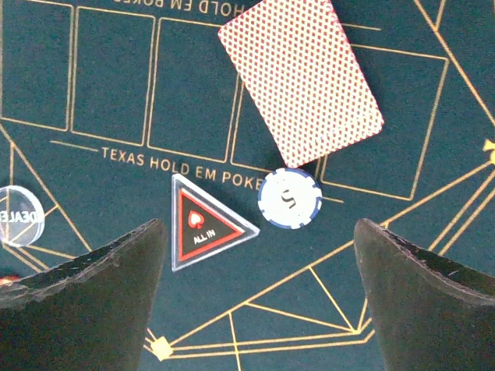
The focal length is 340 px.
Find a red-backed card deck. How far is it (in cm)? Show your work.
Location: (285, 43)
Opposite edges: (252, 97), (352, 52)
Size in the image = sqrt((352 - 252)**2 + (97 - 52)**2) = 110 px
Real size ~ 6.4 cm
Depth = focal length * real size / size in the image = 340 * 6.4 / 110 = 19.8 cm
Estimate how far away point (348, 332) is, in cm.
24.2
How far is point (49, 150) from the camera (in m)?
0.258
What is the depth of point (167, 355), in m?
0.274
